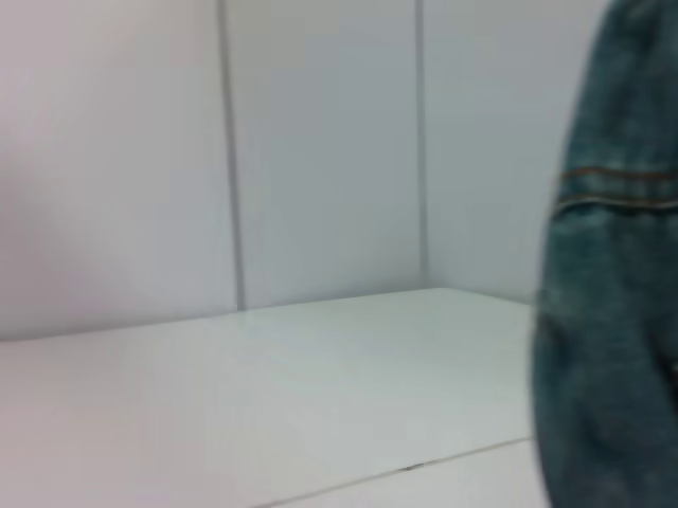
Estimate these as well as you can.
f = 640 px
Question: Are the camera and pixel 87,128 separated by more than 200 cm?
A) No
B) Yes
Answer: A

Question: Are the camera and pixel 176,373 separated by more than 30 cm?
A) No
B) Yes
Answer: B

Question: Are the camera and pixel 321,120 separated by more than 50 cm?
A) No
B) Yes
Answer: B

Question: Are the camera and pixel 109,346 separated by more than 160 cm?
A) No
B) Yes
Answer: A

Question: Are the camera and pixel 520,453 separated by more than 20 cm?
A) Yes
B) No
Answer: A

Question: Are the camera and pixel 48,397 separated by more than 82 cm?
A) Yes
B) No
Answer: B

